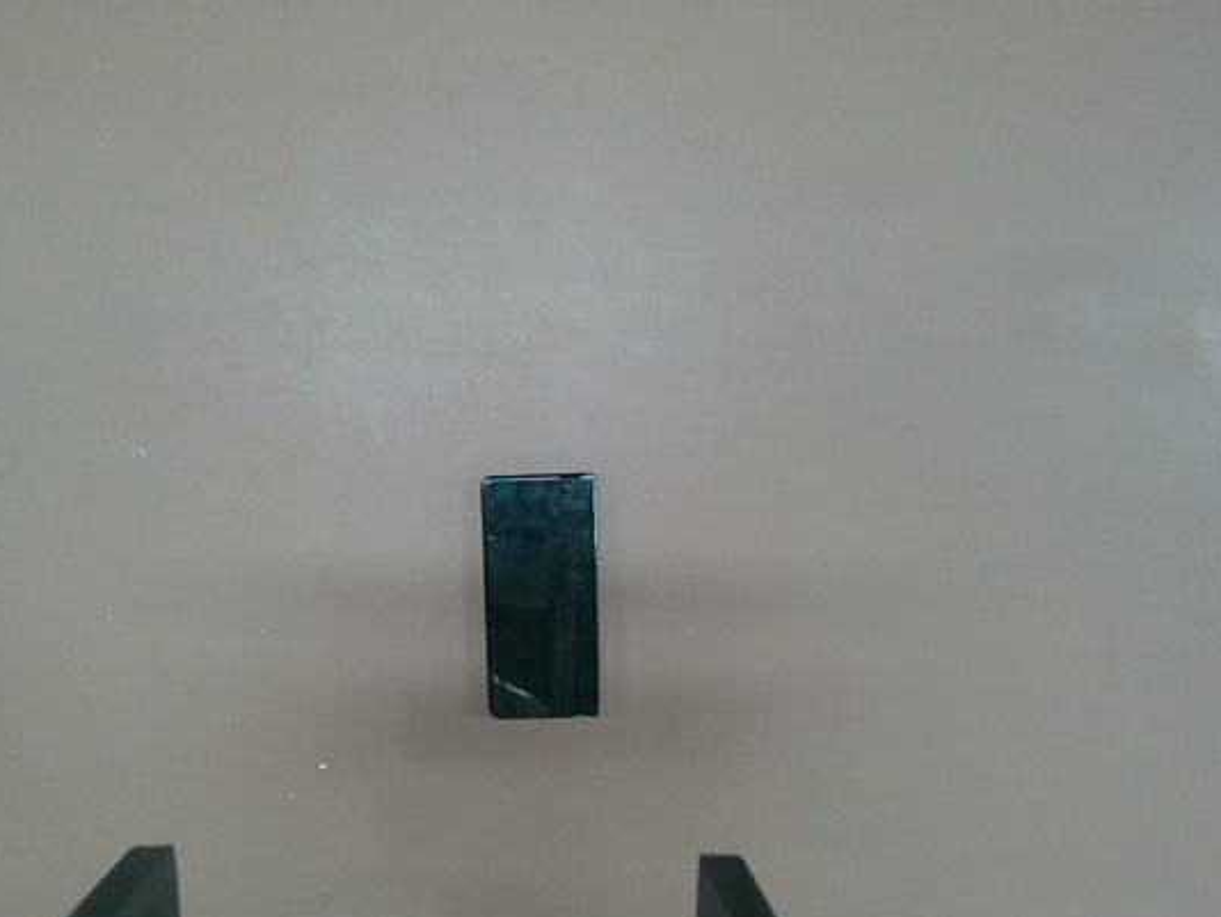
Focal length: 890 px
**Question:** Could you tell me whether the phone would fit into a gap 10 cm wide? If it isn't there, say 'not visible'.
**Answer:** yes

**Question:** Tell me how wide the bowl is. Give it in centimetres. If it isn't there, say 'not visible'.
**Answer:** not visible

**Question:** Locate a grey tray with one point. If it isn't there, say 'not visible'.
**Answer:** not visible

